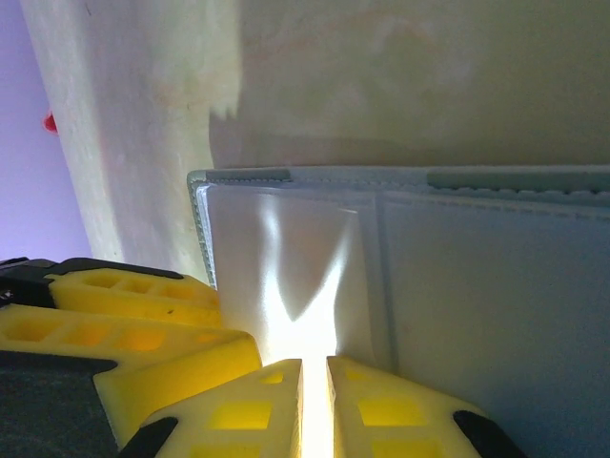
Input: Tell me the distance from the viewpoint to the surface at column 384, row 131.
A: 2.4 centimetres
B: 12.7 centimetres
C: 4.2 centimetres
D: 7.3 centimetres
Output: D
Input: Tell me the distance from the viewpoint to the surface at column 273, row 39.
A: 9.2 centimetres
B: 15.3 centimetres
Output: A
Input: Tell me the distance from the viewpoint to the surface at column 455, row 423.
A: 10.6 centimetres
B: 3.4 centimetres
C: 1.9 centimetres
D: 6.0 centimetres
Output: D
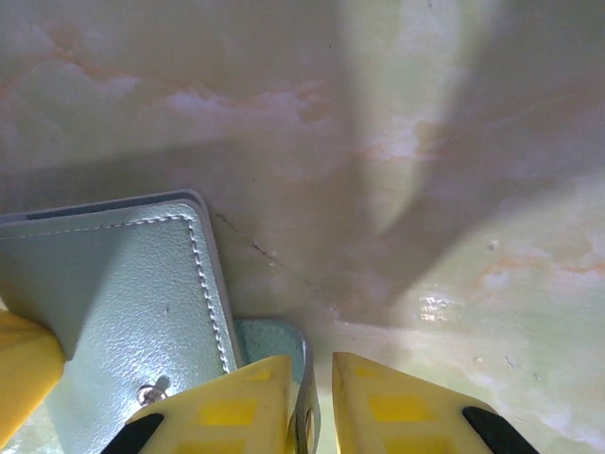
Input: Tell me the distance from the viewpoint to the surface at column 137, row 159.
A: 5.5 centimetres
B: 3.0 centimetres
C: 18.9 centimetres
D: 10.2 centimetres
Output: D
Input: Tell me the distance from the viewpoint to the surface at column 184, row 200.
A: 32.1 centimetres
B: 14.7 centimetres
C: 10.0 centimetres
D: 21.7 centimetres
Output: C
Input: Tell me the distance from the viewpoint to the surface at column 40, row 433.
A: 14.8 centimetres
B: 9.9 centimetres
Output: A
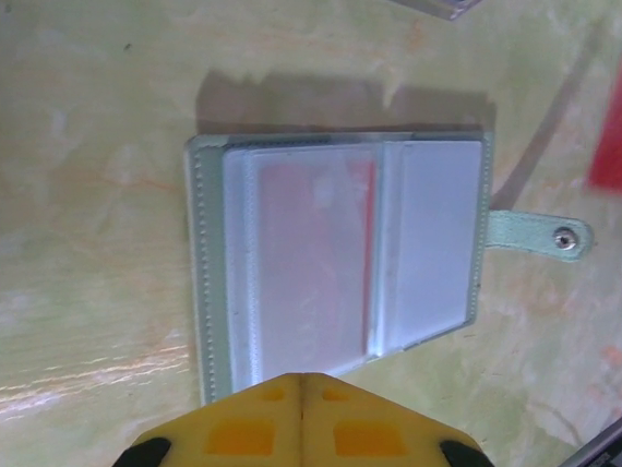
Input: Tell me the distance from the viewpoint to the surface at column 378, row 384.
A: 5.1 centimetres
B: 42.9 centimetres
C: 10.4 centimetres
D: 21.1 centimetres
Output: D
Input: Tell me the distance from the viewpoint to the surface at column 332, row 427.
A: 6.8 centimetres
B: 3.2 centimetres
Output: A
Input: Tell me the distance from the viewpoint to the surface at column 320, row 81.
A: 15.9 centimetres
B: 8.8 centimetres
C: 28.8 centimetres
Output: A
